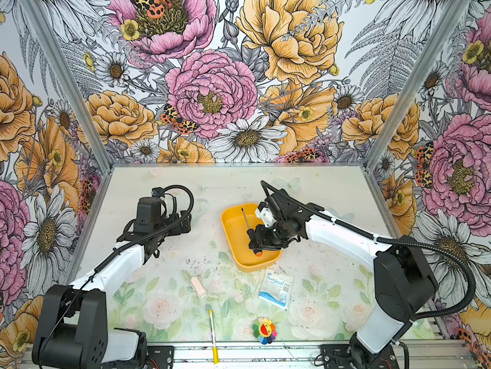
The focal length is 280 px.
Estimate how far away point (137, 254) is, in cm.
60.5
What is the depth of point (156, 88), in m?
1.001
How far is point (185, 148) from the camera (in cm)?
121.5
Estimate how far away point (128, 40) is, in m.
0.875
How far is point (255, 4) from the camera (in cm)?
80.7
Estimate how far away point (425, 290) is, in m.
0.483
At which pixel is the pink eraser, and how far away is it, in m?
(198, 288), 0.857 m
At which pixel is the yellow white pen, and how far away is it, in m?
(215, 352), 0.766 m
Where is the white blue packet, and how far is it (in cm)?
(276, 288), 87.8 cm
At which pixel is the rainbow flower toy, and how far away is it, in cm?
(263, 329), 79.3 cm
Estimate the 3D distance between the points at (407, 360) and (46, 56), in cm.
133.8
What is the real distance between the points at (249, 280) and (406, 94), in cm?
85.7
